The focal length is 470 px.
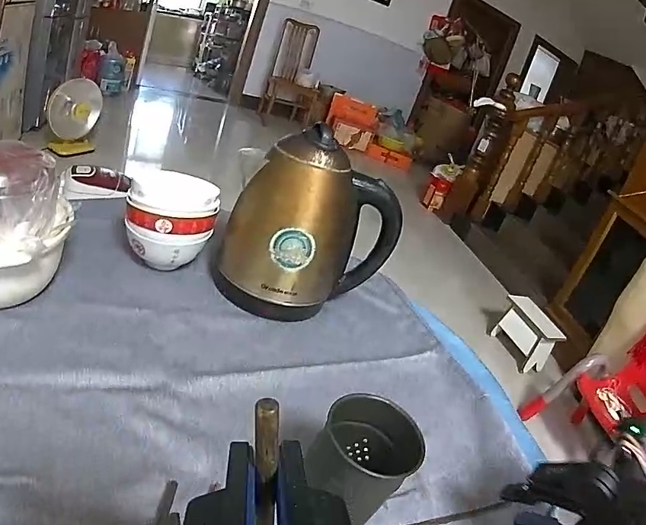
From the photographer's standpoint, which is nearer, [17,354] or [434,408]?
[17,354]

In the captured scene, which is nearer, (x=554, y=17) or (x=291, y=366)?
(x=291, y=366)

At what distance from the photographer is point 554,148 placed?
3.169m

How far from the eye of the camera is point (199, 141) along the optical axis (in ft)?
10.229

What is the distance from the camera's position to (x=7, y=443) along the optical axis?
0.968 feet

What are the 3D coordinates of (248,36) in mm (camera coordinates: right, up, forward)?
(-644, 2242, 4180)

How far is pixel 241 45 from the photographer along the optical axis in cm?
436.3

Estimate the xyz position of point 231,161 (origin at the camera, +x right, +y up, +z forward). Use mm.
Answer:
(-572, 667, 2960)

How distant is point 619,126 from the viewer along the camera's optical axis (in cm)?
317.8

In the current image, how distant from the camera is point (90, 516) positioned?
0.276m

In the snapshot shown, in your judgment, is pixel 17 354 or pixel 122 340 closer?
pixel 17 354

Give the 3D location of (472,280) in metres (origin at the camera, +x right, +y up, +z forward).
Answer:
(0.867, -0.085, 2.615)

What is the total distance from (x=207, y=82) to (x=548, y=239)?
3576mm

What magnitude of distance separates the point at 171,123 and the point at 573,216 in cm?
303.9

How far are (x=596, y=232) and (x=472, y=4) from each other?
359.4cm

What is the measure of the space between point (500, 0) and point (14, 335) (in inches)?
222.12

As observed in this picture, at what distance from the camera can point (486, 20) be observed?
15.066 feet

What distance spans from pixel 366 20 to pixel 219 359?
4.693 m

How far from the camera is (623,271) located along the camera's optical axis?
2.005 meters

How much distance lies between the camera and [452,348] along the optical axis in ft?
2.204

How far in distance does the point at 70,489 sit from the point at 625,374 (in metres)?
1.867

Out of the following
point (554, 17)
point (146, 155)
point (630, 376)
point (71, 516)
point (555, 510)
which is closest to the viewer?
point (71, 516)

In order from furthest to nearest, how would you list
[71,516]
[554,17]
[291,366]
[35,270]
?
[554,17], [291,366], [35,270], [71,516]
